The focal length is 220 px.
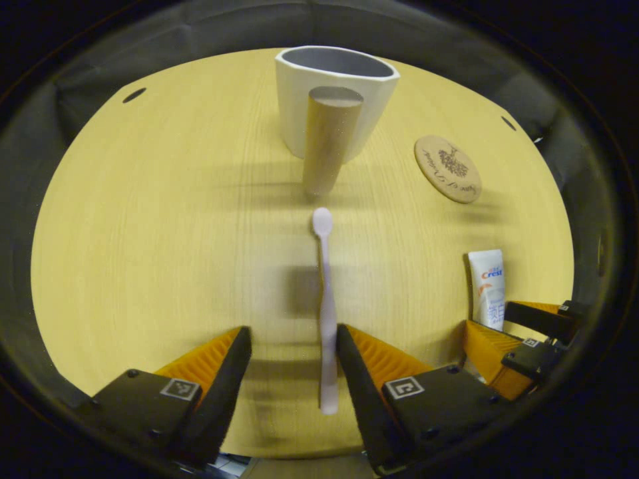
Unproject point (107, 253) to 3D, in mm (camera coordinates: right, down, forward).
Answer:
(-209, 16, 130)

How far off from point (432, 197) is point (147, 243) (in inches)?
10.61

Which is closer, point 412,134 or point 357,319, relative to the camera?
point 357,319

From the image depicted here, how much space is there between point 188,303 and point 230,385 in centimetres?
8.9

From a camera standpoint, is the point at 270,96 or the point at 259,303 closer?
the point at 259,303

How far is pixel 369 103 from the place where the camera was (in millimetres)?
105

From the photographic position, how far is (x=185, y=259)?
141 millimetres

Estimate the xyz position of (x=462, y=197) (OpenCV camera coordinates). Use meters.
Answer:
(0.157, -0.051, 0.185)

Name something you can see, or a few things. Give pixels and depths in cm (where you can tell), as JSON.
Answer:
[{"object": "toothpaste", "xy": [488, 287]}, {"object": "round coaster", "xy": [448, 168], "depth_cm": 19.1}, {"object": "table", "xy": [160, 266], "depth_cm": 13.7}, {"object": "cup", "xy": [337, 100], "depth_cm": 6.8}, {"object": "toothbrush", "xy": [326, 313], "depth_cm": 14.2}]

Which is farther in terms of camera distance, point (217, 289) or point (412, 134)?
point (412, 134)

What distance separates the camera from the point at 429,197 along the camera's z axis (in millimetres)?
182

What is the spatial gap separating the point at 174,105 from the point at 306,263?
30.3 centimetres

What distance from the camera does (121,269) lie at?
0.129m

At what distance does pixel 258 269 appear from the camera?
148mm

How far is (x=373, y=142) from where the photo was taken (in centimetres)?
18.9

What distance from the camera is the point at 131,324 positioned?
11.8 centimetres

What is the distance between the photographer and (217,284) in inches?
5.55

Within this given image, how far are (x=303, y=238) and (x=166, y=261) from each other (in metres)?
0.116
